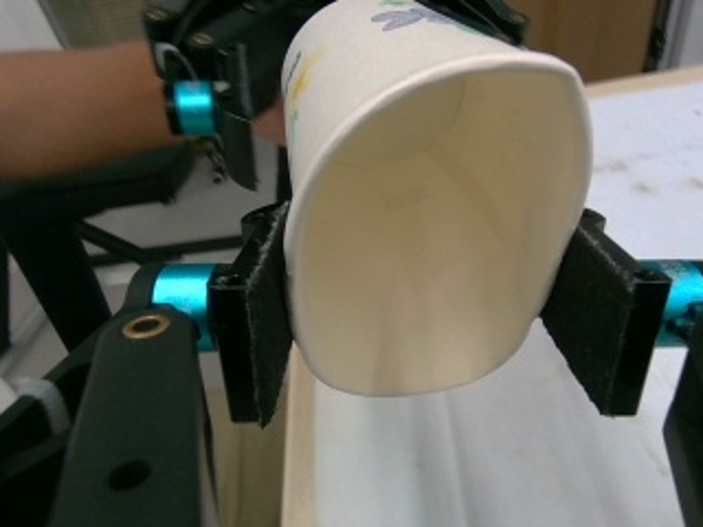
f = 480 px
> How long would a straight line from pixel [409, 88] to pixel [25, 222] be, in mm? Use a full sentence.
The direct distance between pixel [409, 88] and pixel [25, 222] works out to 431 mm.
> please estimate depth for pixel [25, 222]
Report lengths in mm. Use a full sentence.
Relative to the camera, pixel [25, 222] sits at a depth of 402 mm.
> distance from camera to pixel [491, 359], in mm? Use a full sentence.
The depth at pixel [491, 359] is 104 mm.
